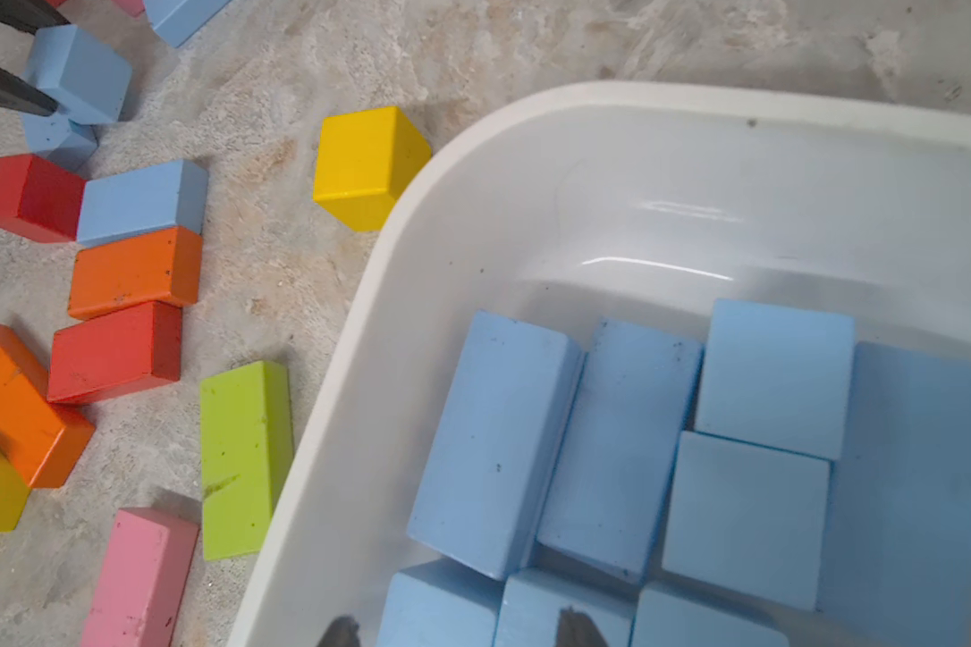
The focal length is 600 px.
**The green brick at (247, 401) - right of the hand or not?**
No

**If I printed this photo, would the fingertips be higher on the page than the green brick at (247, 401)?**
No.

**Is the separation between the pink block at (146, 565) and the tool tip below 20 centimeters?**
Yes

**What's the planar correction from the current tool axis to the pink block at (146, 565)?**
Move 11.4 centimeters left and 9.1 centimeters down.

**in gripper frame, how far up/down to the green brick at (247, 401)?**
The gripper should go 4.1 centimeters down.

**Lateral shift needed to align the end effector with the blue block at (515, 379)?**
1.4 centimeters right, more or less.

